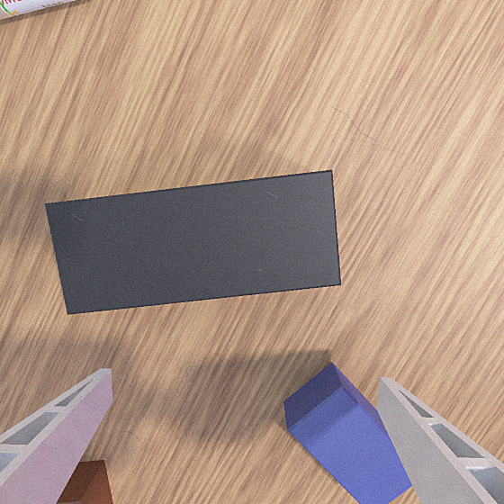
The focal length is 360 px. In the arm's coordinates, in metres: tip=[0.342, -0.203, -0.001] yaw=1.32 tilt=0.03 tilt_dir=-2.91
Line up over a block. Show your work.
Block: pixel (346, 437)
Going straight down, the gripper lands at: (247, 351)
Gap right in the picture ≈ 0.043 m
Gap up in the picture ≈ -0.026 m
Picture right, in the arm's axes = (cos(yaw), sin(yaw)) = (cos(1.32), sin(1.32)) = (0.248, 0.969)
Picture up, in the arm's axes = (-sin(yaw), cos(yaw)) = (-0.969, 0.248)
Move = gap right * picture right + gap up * picture up = 0.043 * (0.248, 0.969) + (-0.026) * (-0.969, 0.248) = (0.036, 0.035) m
Target = tip + move = (0.342, -0.203) + (0.036, 0.035) = (0.378, -0.168) m
Distance to move = sqrt(0.036^2 + 0.035^2) = 0.050 m
Lined up already (within 0.02 m)? 0.050 >= 0.02, so no
